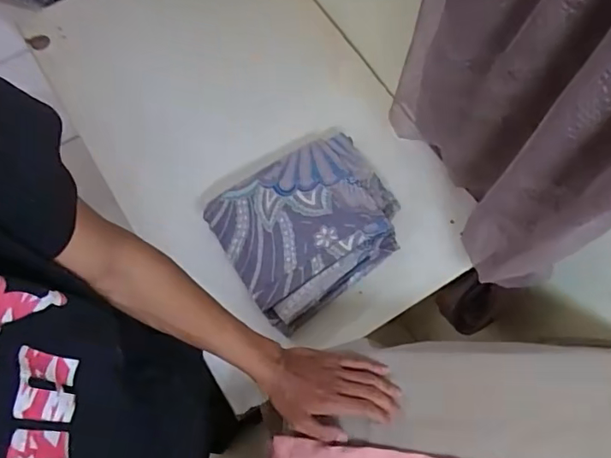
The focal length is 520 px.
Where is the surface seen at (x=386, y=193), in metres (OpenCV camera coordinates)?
(0.124, -0.055, 0.798)

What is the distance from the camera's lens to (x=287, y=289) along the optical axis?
2.501 feet

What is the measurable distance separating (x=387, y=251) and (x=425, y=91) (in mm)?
241

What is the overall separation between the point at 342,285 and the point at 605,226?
358mm

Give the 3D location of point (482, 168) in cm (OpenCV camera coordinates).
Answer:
(25.2, -8.6, 73.9)

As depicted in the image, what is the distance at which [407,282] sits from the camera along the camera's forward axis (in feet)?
2.62

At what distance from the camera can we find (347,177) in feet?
2.65

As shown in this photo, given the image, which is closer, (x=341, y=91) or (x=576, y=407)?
(x=576, y=407)

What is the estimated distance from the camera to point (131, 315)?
0.48 metres

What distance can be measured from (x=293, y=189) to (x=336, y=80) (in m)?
0.21

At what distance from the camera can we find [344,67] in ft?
2.85

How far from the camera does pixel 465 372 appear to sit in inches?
25.01

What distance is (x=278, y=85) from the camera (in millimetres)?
863

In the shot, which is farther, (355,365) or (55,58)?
(55,58)

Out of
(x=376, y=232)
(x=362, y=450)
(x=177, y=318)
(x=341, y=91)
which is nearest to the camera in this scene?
(x=177, y=318)

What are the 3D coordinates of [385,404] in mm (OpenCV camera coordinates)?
(93, 204, 601)

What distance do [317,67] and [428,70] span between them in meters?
0.21

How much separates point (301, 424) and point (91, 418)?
251 mm

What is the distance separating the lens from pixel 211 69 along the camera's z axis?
87.8cm

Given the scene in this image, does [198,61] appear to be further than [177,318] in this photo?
Yes

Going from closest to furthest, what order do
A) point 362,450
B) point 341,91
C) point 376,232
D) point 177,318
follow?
point 177,318 → point 362,450 → point 376,232 → point 341,91

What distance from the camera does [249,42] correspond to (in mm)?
869

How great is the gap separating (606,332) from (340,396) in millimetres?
462
